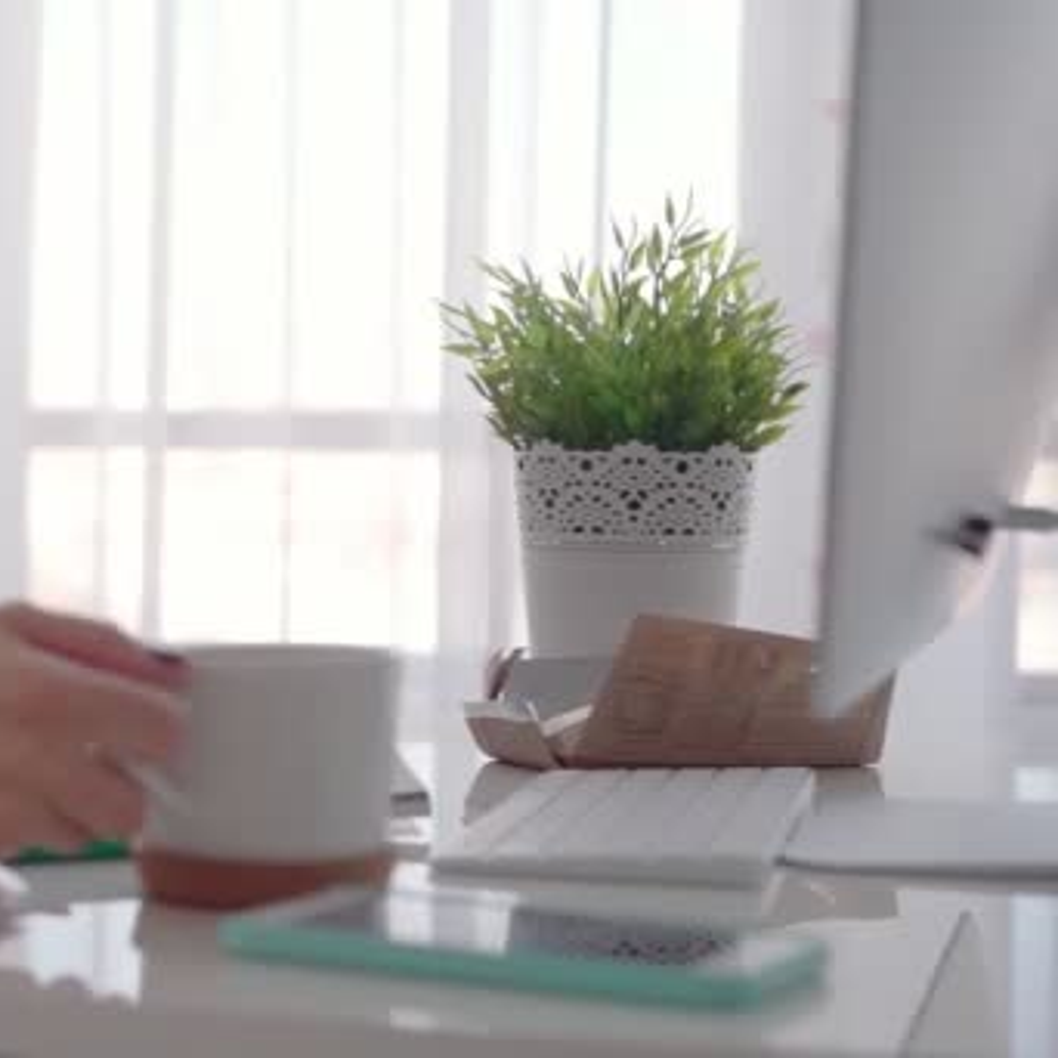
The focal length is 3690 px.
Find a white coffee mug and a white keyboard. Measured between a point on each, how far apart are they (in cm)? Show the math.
White coffee mug: pixel (276, 759), depth ≈ 115.3 cm
White keyboard: pixel (638, 827), depth ≈ 133.8 cm
Gap in the image plane ≈ 14.4 cm
Depth gap = 133.8 − 115.3 = 18.5 cm
Total distance = √(gap in the image plane² + depth gap²) = √(14.4² + 18.5²) = 23.4 cm
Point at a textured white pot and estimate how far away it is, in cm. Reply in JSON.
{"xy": [629, 539], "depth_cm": 171.4}
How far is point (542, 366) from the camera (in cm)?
175.7
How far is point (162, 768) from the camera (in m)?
1.159
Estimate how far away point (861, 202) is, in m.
1.141
